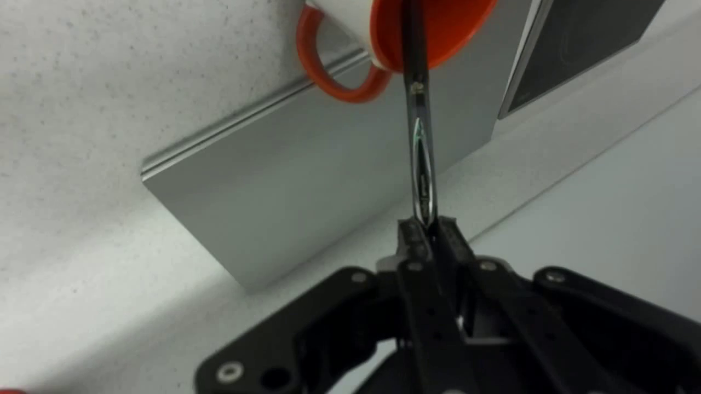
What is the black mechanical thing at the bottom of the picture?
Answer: A robot gripper
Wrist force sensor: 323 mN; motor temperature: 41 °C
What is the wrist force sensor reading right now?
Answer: The wrist force sensor reads 323 mN.
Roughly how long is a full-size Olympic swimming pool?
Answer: 50 metres
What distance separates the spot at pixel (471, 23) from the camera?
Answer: 7.8 inches.
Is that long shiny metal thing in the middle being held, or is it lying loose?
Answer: Being held
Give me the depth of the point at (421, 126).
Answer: 6.8 inches.
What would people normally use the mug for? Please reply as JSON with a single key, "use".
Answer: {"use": "drinking hot drinks such as tea or coffee"}
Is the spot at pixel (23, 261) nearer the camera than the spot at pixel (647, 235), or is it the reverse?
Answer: The spot at pixel (23, 261).
